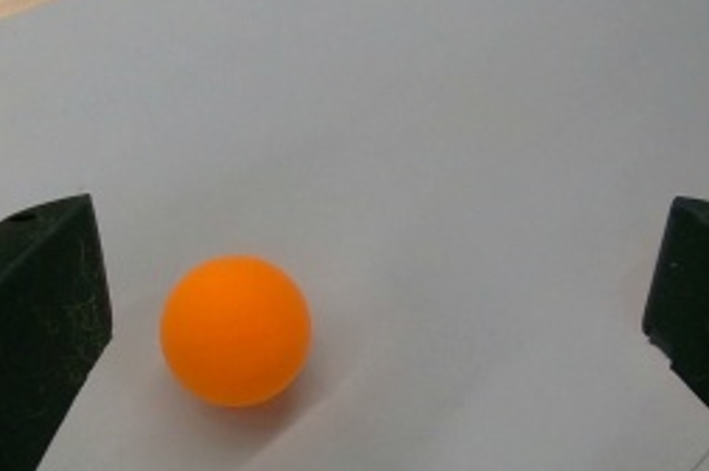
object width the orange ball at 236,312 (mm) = 37
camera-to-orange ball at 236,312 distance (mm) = 149
